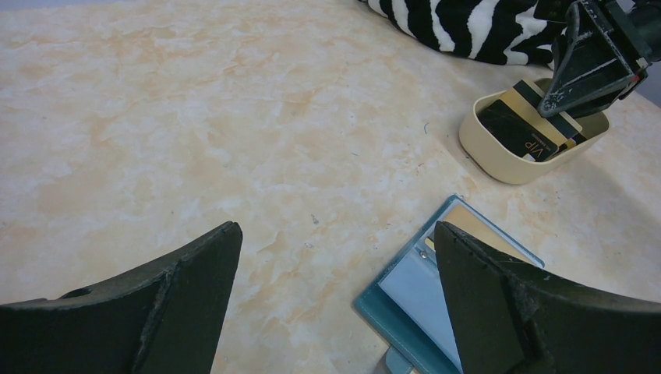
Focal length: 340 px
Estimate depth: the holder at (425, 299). The holder at (425, 299) sits about 250 mm away.
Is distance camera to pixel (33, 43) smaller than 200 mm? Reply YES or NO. NO
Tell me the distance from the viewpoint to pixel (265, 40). 438 mm or so.
